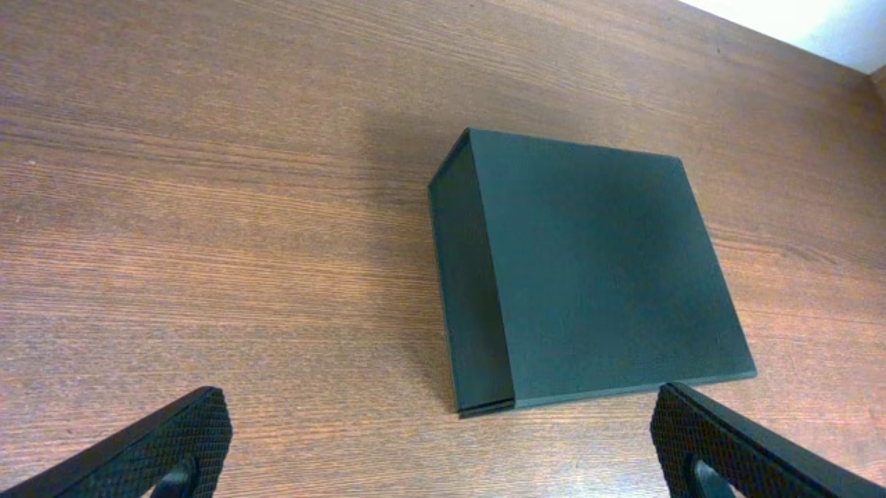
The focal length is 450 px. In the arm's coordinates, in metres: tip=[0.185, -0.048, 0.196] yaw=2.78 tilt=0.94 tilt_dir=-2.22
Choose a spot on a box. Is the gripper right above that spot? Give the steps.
Box: at (589, 309)
Spot straight below the gripper: (317, 436)
Gap right in the picture: about 0.148 m
Gap up in the picture: about 0.075 m
Picture right, in the arm's axes = (cos(yaw), sin(yaw)) = (cos(2.78), sin(2.78)) = (-0.935, 0.354)
Picture up, in the arm's axes = (-sin(yaw), cos(yaw)) = (-0.354, -0.935)
Move = gap right * picture right + gap up * picture up = 0.148 * (-0.935, 0.354) + 0.075 * (-0.354, -0.935) = (-0.165, -0.018) m
Target = tip + move = (0.185, -0.048) + (-0.165, -0.018) = (0.020, -0.066) m
Distance to move = sqrt((-0.165)^2 + (-0.018)^2) = 0.166 m
Lined up (within 0.02 m)? 0.166 >= 0.02, so no
